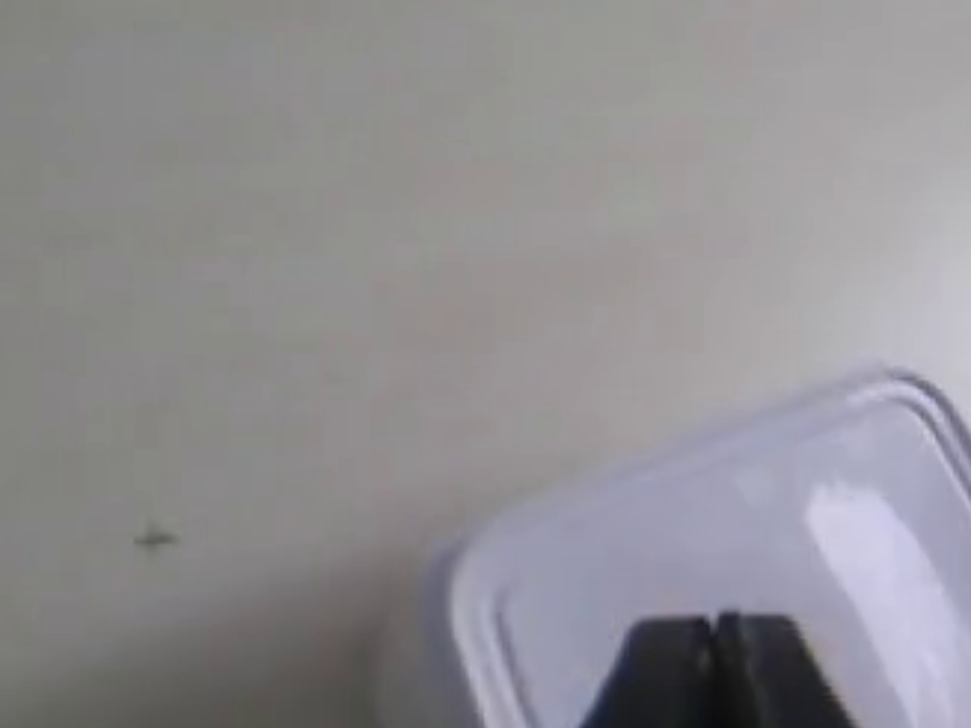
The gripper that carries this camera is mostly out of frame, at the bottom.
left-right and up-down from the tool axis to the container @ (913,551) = 2 inches to the right, 5 inches down
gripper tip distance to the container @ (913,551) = 12 inches
